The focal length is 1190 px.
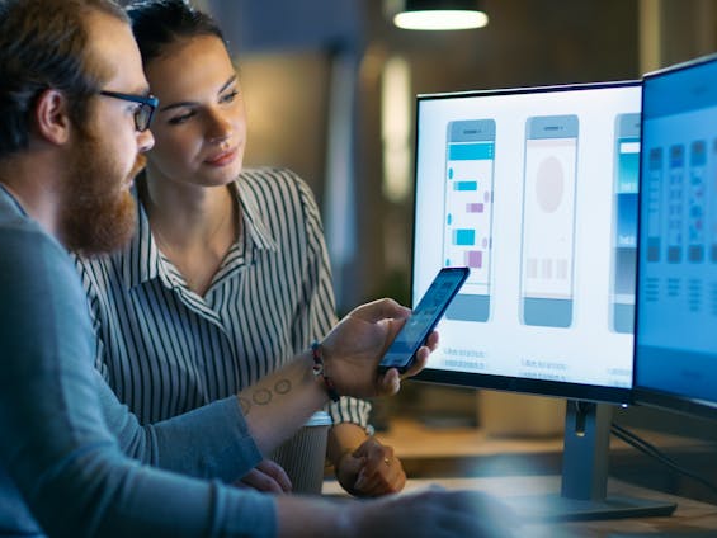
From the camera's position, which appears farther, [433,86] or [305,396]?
[433,86]

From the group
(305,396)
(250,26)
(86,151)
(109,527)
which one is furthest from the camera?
(250,26)

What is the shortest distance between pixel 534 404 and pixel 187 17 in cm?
99

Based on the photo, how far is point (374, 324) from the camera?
157 centimetres

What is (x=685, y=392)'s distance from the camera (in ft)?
4.38

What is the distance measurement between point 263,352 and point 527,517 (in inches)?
21.7

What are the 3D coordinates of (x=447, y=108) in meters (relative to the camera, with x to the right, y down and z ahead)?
(0.12, -0.22, 1.66)

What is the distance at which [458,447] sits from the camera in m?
2.22

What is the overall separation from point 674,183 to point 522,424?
1037mm

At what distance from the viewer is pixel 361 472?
66.0 inches

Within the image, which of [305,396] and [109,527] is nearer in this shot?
[109,527]

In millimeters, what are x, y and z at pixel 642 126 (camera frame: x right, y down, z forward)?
(342, -172, 1443)

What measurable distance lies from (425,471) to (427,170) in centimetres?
64

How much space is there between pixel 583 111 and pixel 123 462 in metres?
0.81

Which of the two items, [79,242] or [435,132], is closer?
[79,242]

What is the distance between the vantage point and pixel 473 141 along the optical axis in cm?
162

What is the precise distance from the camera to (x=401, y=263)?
17.3ft

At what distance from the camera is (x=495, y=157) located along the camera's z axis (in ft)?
5.25

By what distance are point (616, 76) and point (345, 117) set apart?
139 centimetres

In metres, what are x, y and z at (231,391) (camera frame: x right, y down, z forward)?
(-0.20, 0.19, 1.83)

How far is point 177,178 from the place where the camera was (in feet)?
5.99

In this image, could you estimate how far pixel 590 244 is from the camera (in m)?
1.52

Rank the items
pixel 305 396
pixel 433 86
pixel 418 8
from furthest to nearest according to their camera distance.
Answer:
pixel 433 86 → pixel 418 8 → pixel 305 396
